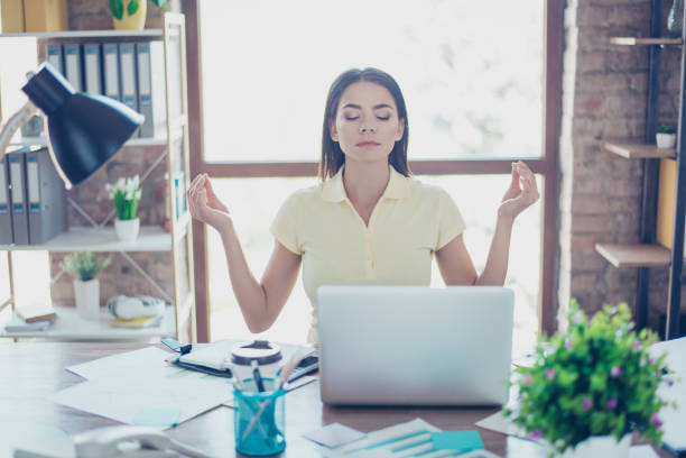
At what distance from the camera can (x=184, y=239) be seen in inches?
120

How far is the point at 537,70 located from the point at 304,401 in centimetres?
208

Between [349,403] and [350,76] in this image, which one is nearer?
[349,403]

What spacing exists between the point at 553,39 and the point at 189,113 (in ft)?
4.75

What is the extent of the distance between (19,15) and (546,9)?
6.34 ft

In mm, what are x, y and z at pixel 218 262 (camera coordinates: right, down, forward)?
(-524, 139, 3219)

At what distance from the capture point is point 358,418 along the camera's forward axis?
4.35 ft

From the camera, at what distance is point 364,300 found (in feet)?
4.21

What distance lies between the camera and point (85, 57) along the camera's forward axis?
2695 millimetres

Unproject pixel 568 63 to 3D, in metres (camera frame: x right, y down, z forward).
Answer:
(0.86, -0.63, 2.92)

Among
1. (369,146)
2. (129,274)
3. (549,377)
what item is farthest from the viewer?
(129,274)

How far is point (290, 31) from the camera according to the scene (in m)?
3.07

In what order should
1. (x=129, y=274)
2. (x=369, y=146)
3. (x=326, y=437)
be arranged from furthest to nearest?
(x=129, y=274), (x=369, y=146), (x=326, y=437)

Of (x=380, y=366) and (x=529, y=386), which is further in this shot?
(x=380, y=366)

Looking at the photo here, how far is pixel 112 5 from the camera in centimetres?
265

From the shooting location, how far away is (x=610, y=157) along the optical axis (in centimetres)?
292

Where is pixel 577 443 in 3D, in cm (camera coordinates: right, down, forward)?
(31, 29, 102)

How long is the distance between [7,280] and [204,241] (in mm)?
774

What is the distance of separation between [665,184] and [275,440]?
2.14 m

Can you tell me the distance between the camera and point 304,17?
3.06 metres

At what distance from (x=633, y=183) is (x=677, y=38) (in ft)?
1.92

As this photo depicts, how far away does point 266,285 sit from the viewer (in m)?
2.00

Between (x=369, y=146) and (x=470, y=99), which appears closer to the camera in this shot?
(x=369, y=146)
